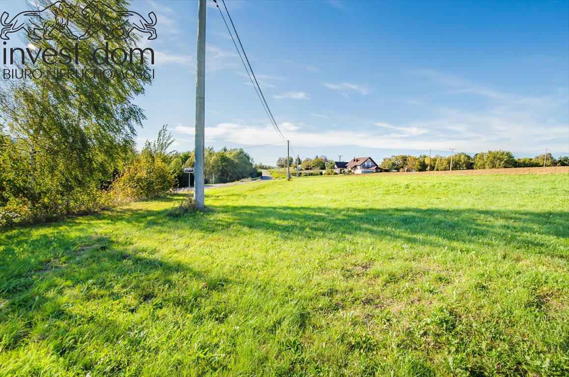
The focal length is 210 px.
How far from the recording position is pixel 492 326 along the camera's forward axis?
211 cm

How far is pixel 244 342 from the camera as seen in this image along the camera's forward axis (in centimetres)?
191

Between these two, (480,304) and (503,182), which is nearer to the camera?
(480,304)

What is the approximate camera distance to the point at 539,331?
2.03 meters

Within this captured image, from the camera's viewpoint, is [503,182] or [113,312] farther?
[503,182]

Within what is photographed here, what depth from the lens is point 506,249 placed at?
13.1ft

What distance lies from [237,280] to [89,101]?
10.1 m

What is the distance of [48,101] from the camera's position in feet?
25.0

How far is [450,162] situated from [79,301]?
79329 millimetres

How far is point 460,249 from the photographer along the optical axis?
4113 mm

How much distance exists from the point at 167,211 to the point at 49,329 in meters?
6.44

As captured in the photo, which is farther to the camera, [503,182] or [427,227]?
[503,182]

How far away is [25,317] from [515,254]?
699 cm

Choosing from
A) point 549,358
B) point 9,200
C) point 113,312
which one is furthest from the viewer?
point 9,200

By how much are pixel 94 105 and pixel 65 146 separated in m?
1.97

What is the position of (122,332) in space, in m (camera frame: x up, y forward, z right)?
(-1.37, 2.01, -1.54)

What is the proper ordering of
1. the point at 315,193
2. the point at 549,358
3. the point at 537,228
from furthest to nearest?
the point at 315,193 > the point at 537,228 > the point at 549,358

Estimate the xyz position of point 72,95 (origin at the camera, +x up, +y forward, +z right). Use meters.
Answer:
(3.58, 8.12, -8.17)

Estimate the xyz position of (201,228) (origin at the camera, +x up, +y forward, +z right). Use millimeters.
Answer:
(-1134, 5902, -2323)

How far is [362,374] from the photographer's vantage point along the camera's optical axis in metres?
1.67

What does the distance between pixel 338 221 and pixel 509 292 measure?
13.4 ft

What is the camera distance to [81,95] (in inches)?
326

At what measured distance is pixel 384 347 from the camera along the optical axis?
195 centimetres
